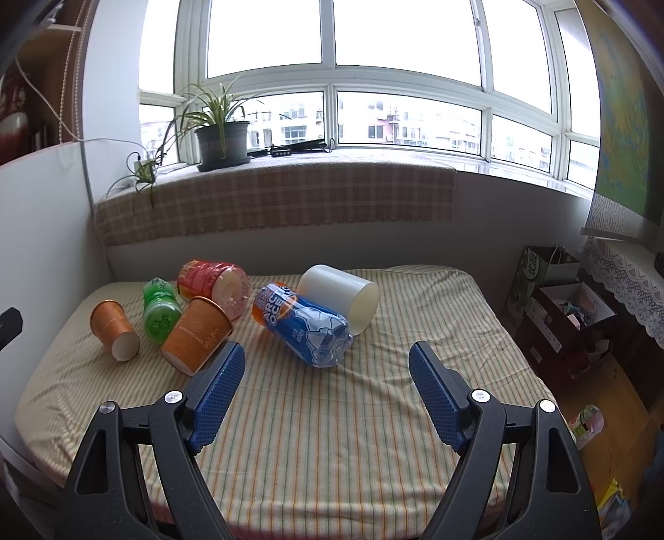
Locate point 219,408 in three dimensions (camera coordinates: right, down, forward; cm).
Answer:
(-4.0, 4.9, 8.0)

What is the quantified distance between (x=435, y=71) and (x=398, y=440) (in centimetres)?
151.5

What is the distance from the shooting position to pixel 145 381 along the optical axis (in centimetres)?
24.8

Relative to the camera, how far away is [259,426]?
0.217 metres

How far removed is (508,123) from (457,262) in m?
1.221

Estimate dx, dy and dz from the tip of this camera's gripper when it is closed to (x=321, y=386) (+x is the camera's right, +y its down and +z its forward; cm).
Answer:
(-0.7, 8.3, 13.2)

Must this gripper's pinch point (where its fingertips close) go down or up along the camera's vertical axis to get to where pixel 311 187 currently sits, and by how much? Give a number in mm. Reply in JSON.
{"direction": "up", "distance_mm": 215}

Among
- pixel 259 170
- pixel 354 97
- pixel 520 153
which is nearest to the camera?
pixel 259 170

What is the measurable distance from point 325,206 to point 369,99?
0.909 m

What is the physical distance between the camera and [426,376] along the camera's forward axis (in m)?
0.091

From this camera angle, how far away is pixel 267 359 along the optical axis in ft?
0.970

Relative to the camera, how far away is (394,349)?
30.2 cm

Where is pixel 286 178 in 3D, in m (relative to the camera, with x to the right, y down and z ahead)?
(-0.082, -0.194, 0.481)

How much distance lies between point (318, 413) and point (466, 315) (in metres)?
0.259

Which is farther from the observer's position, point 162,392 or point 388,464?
point 162,392

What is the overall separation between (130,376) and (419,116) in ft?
4.794

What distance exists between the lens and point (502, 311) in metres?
0.701

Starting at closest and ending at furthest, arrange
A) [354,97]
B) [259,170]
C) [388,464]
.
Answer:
[388,464]
[259,170]
[354,97]

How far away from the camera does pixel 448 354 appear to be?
28.3 cm

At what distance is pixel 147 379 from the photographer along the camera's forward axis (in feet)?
0.822

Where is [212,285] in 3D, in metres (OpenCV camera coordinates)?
(-0.151, 0.013, 0.313)

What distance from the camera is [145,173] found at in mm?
423

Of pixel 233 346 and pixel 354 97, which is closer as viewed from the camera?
pixel 233 346

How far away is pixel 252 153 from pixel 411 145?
826mm

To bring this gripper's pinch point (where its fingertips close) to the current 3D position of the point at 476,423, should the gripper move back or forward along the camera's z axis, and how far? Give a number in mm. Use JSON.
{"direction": "back", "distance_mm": 70}

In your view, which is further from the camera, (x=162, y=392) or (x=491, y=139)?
(x=491, y=139)

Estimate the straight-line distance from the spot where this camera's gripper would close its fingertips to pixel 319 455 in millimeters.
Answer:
140
